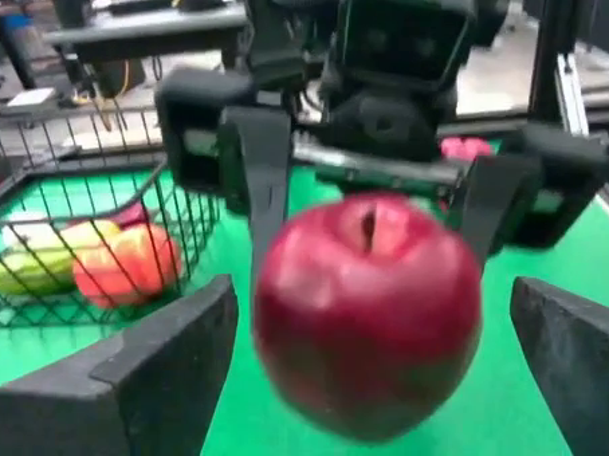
Query: From the wrist camera view, how far is the apple seen at <366, 314> from the fingertips?
Result: 1.1cm
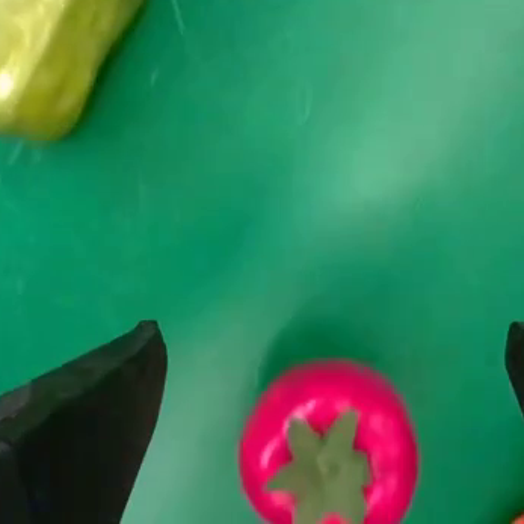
Query: From the wrist camera view, how far is the green stem cap from the fingertips?
Result: 6.5cm
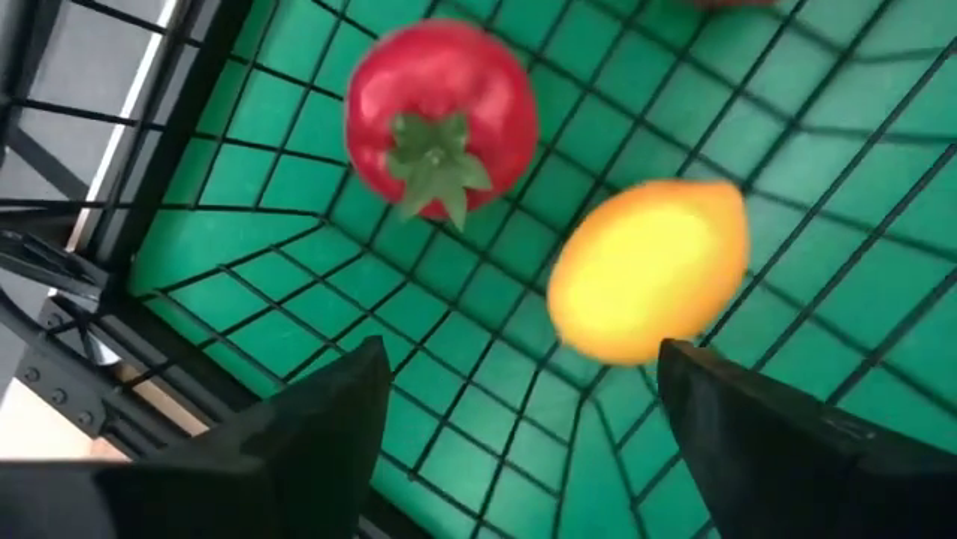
Query: From the wrist camera view, how far is the orange-yellow fruit seen at <649, 270> from the fingertips?
Result: 6.0cm
